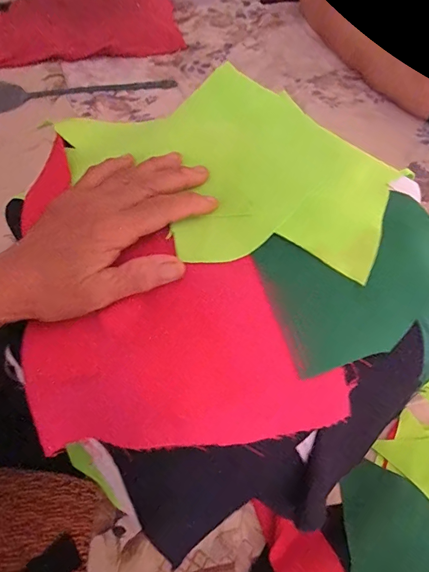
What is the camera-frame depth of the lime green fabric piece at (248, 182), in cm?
31.4
